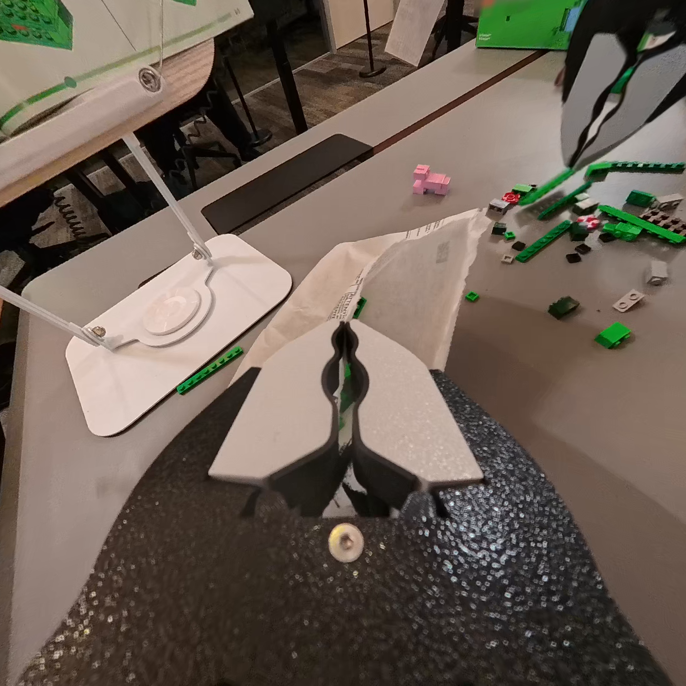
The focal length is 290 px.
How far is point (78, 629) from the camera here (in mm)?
43

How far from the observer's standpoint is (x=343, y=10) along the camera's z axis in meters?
3.05

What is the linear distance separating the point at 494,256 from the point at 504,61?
464 millimetres

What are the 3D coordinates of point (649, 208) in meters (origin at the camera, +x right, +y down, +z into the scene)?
(0.268, -0.118, 0.252)

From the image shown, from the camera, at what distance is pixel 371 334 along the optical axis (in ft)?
0.37

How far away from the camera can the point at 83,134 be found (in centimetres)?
17.5

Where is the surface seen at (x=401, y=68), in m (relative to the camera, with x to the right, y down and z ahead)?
(0.511, -2.411, 2.531)

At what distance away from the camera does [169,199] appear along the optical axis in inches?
10.59

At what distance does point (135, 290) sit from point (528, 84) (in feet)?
2.02

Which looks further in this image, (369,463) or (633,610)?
(633,610)

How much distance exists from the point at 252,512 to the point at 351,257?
208mm

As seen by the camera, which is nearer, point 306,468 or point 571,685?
point 571,685

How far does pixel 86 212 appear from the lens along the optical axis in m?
2.30

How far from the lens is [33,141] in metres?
0.16

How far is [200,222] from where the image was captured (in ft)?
1.34

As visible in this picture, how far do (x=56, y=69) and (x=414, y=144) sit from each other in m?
0.37

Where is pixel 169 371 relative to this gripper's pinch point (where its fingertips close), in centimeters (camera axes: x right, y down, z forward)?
(-16.0, 3.5, 12.2)

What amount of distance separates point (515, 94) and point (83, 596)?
61.0 centimetres

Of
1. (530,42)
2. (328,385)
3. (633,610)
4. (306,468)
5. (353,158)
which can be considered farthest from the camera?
(530,42)

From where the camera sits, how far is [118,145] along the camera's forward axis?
9.401 feet

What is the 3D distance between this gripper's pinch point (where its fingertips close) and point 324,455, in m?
0.08

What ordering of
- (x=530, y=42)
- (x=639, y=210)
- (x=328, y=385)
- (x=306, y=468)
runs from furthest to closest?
(x=530, y=42) > (x=639, y=210) > (x=328, y=385) > (x=306, y=468)

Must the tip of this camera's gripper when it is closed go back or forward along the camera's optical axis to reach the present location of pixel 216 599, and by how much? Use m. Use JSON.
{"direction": "back", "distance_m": 0.101}

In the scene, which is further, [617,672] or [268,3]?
[268,3]

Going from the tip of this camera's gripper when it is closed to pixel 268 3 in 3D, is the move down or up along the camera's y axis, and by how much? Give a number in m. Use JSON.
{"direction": "up", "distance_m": 1.353}

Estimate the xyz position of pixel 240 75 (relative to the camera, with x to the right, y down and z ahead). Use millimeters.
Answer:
(-1176, -3076, 3306)

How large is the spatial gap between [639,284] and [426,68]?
568 mm
